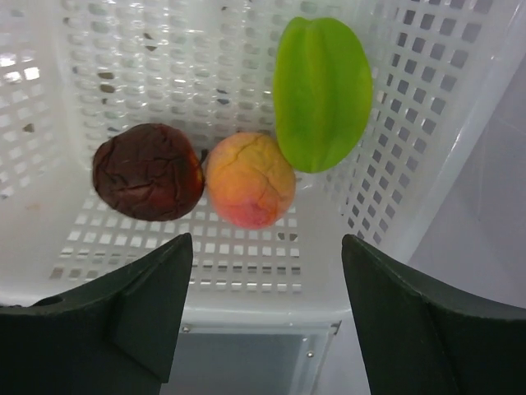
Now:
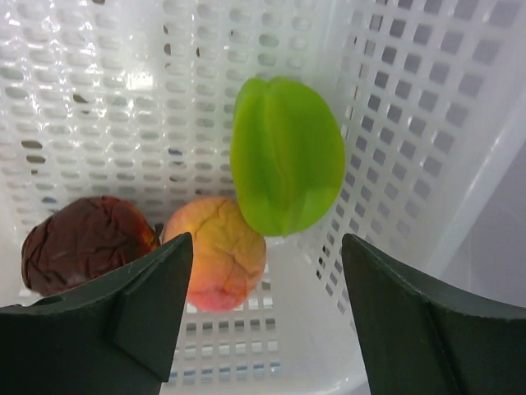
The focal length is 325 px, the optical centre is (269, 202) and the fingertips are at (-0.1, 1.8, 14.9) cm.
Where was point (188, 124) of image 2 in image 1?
[236, 65]
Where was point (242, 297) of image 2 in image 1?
[272, 216]
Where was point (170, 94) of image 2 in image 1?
[223, 35]
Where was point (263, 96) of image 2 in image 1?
[304, 29]
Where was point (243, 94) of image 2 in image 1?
[287, 30]
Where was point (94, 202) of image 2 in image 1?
[152, 125]
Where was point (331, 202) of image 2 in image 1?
[356, 141]
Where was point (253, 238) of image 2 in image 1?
[286, 167]
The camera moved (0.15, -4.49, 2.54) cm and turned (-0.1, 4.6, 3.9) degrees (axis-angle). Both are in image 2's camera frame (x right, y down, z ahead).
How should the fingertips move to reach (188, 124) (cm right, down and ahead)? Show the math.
In image 1: (236, 65)
Lens distortion: small
Without the rotation = (236, 65) rotated by (0.1, -4.6, -3.9) degrees = (200, 66)
Shift in y = 66 - 124 = -58 px
Pixels from centre = 66 - 202 = -136 px
Depth = (focal length · move down - pixels from centre · move ahead) / shift = (325 · (-4.49) - (-136) · 2.54) / (-58) = (-1459.25 - (-345.44)) / (-58) = -1113.81 / (-58) = 19.2 cm
Right of the camera = (x - centre x) · depth / focal length = (188 - 269) · 19.2 / 325 = -4.8 cm
Down from the camera = (y - centre y) · depth / focal length = (124 - 202) · 19.2 / 325 = -4.6 cm
From the fingertips = (right, down, depth) - fingertips = (-4.8, -4.6, 19.2) - (-0.1, 1.8, 14.9) = (-4.7, -6.4, 4.3) cm
Is that point where the fingertips would close? no
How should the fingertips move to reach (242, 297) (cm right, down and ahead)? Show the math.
In image 1: (272, 216)
Lens distortion: small
Without the rotation = (272, 216) rotated by (0.1, -4.6, -3.9) degrees = (247, 216)
Shift in y = 216 - 297 = -81 px
Pixels from centre = 216 - 202 = 14 px
Depth = (focal length · move down - pixels from centre · move ahead) / shift = (325 · (-4.49) - 14 · 2.54) / (-81) = (-1459.25 - 35.56) / (-81) = -1494.81 / (-81) = 18.5 cm
Right of the camera = (x - centre x) · depth / focal length = (242 - 269) · 18.5 / 325 = -1.5 cm
Down from the camera = (y - centre y) · depth / focal length = (297 - 202) · 18.5 / 325 = 5.4 cm
From the fingertips = (right, down, depth) - fingertips = (-1.5, 5.4, 18.5) - (-0.1, 1.8, 14.9) = (-1.4, 3.6, 3.6) cm
Is that point where the fingertips would close? no
